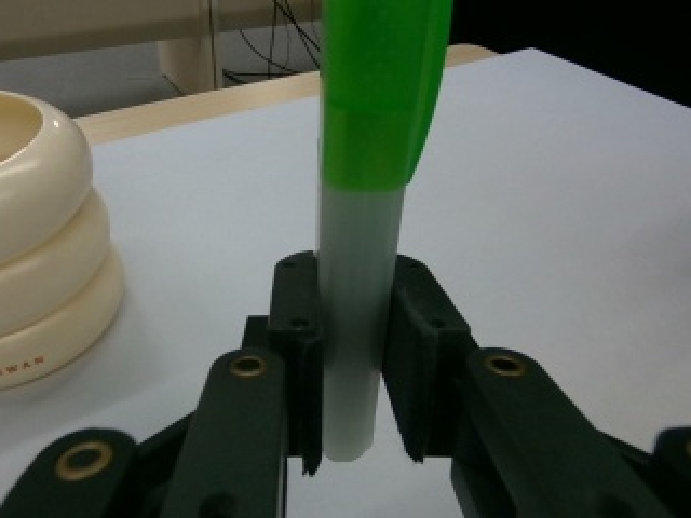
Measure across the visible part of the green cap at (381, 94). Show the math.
Actual size ≈ 1.8 cm
Endpoints: (322, 92), (436, 96)
Size in the image = √((436 - 322)² + (96 - 92)²) = 114 px
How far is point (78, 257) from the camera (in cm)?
19.0
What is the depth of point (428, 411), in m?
0.078
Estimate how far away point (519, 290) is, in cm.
27.1
